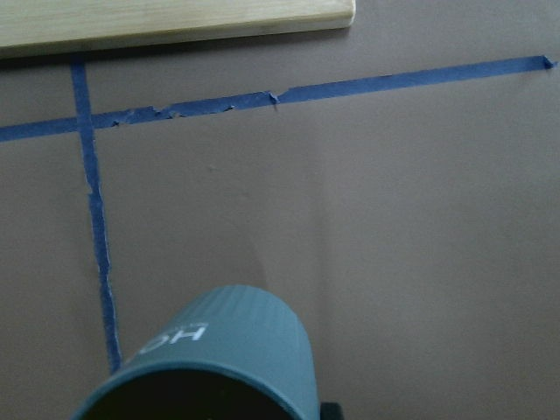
[request] What distance is the point at 14,210 from the camera at?
Options: 15.4 centimeters | 27.1 centimeters | 8.7 centimeters | 47.7 centimeters
[reply] 27.1 centimeters
[request] More than 40 centimeters between the camera and the point at 364,104?
Options: Yes | No
[reply] No
[request] Tell me the distance from the viewpoint to the point at 19,331.
Options: 46.6 centimeters | 27.0 centimeters
[reply] 27.0 centimeters
[request] How far is the point at 229,123 from me, looking through this camera?
Options: 19.0 centimeters | 27.1 centimeters
[reply] 27.1 centimeters
[request] How far into the scene is the point at 413,345, counting from the camera?
Options: 12.6 centimeters | 27.0 centimeters | 57.7 centimeters | 5.9 centimeters
[reply] 27.0 centimeters
[request] the depth at the point at 457,58?
Options: 14.0 centimeters | 27.1 centimeters | 7.2 centimeters
[reply] 27.1 centimeters
